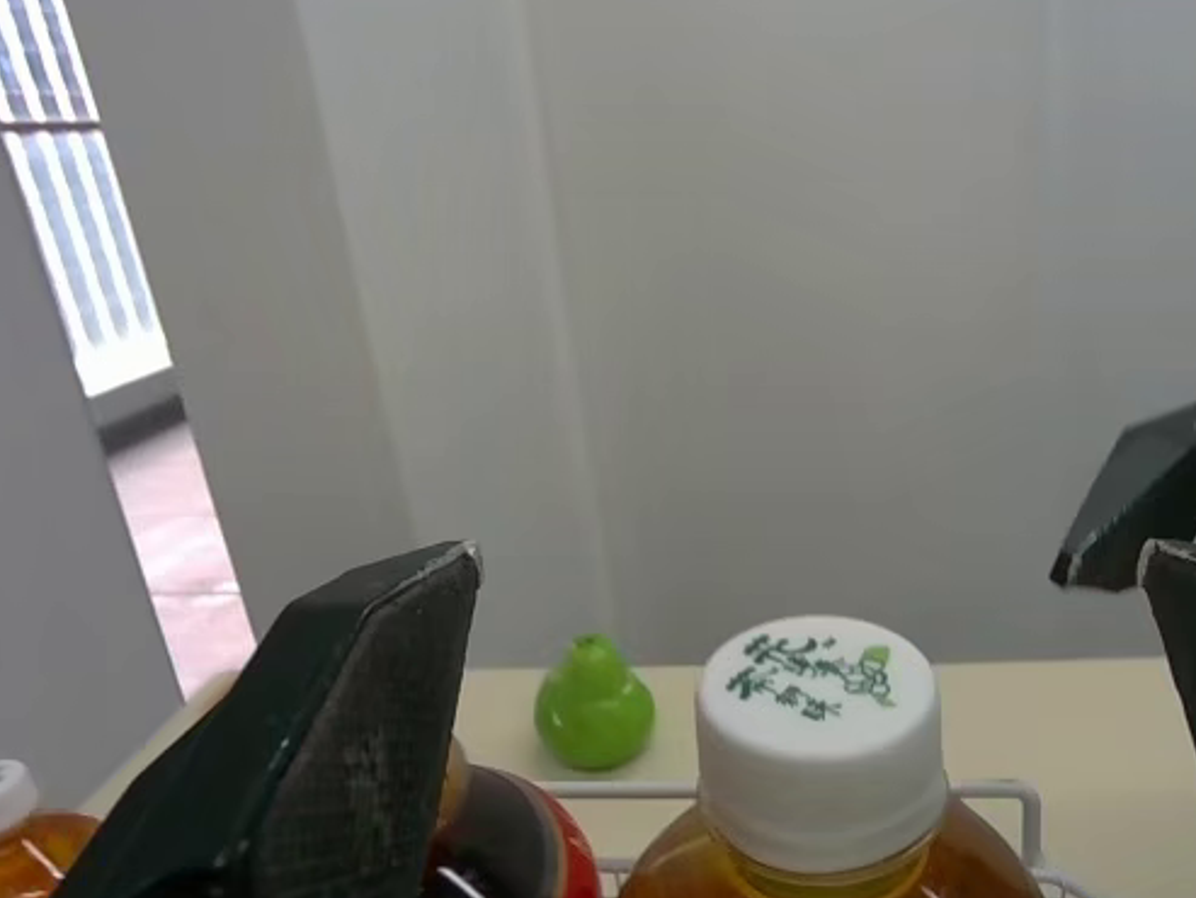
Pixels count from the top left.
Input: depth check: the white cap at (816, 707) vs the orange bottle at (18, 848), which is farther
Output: That's the orange bottle.
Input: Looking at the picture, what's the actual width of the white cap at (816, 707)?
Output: Close to 2.8 cm.
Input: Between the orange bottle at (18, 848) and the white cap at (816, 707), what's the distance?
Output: Best guess: 39.2 cm.
